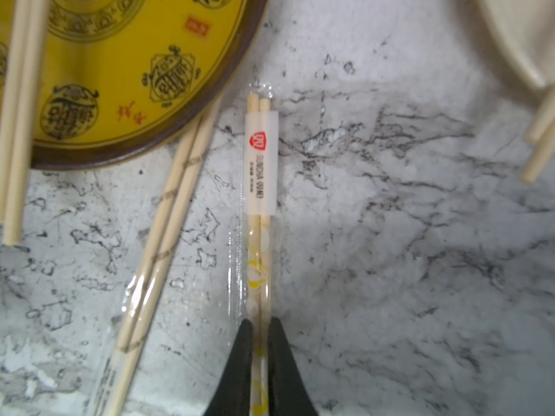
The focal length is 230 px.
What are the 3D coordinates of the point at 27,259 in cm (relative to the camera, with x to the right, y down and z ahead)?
(-11.1, 2.1, 9.5)

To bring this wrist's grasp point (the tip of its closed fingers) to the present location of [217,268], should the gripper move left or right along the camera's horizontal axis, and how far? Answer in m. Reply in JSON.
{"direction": "left", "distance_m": 0.020}

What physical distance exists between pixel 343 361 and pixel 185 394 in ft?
0.231

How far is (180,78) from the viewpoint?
8.8cm

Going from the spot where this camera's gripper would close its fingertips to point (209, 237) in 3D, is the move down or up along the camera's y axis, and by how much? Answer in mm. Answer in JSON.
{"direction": "up", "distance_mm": 37}

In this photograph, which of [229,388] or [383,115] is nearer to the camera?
[229,388]

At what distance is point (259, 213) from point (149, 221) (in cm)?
4.7

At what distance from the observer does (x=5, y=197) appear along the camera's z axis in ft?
0.238

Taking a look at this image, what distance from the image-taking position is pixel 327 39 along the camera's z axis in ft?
0.313

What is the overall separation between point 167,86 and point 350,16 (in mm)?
79

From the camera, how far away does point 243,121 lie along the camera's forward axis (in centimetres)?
9.5

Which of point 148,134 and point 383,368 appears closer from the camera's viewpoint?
point 148,134

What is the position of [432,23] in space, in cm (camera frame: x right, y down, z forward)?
(6.2, -7.0, 9.7)

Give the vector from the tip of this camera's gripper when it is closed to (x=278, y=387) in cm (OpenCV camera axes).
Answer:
(0.7, -0.3, -3.2)

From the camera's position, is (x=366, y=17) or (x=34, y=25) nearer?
(x=34, y=25)

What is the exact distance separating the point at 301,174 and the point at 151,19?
8.4cm

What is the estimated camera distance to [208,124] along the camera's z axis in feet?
0.301

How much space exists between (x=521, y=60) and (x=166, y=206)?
133 mm

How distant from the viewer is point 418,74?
0.098 metres

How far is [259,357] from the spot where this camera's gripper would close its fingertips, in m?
0.012

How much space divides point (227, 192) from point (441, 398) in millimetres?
123

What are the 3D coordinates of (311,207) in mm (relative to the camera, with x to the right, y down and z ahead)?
(14, -1, 99)

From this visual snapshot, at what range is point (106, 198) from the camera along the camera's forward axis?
95mm

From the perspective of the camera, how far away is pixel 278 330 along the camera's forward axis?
8.5cm

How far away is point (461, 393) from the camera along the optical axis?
0.350 feet
